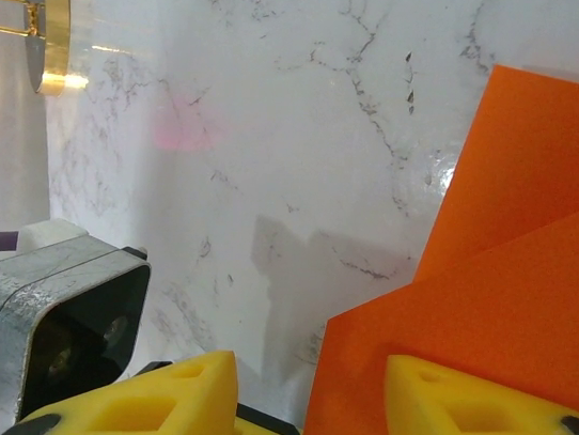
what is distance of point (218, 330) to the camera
202 mm from the camera.
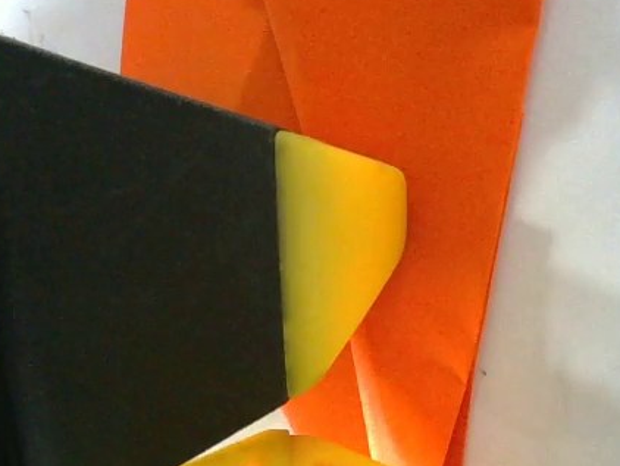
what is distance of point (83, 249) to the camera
61 mm from the camera.
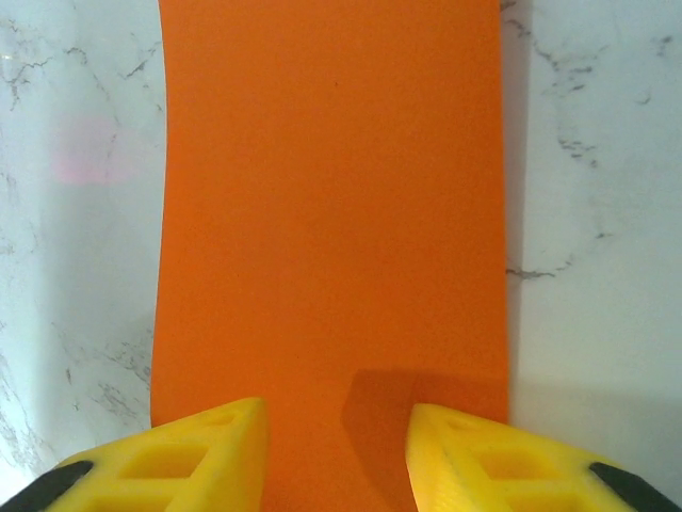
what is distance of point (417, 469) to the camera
91 mm from the camera.
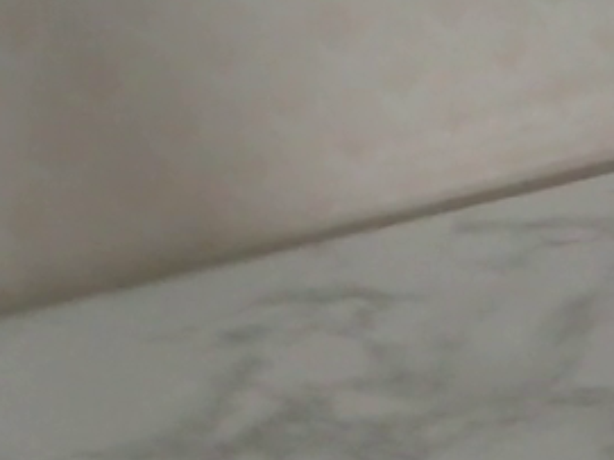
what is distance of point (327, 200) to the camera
545 mm from the camera.
